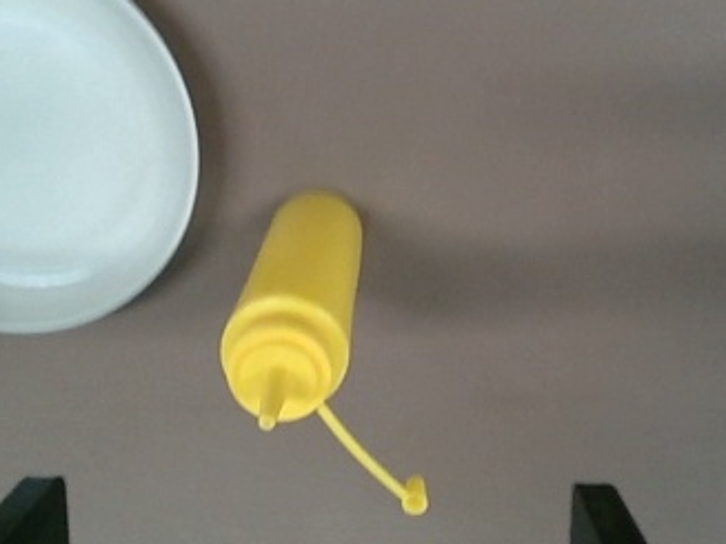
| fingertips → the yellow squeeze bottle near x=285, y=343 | 14.1 centimeters |
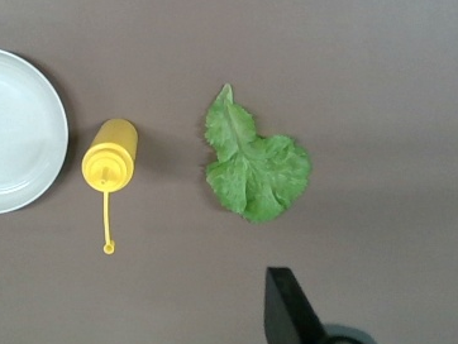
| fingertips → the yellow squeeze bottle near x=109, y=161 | 27.9 centimeters |
